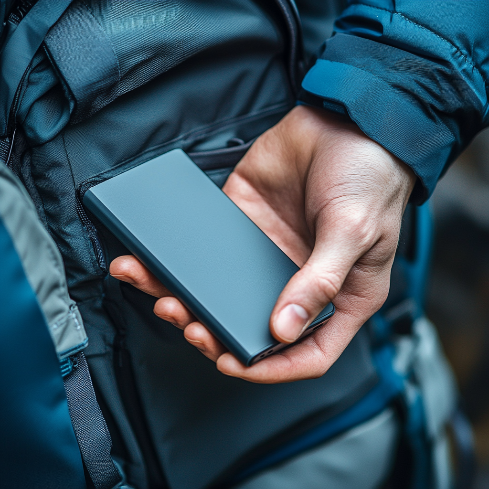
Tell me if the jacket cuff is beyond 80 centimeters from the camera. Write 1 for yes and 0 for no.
0
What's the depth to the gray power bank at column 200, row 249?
Approximately 36.4 centimeters
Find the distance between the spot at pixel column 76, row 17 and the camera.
Approximately 34.8 centimeters
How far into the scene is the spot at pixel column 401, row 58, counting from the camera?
Approximately 38.5 centimeters
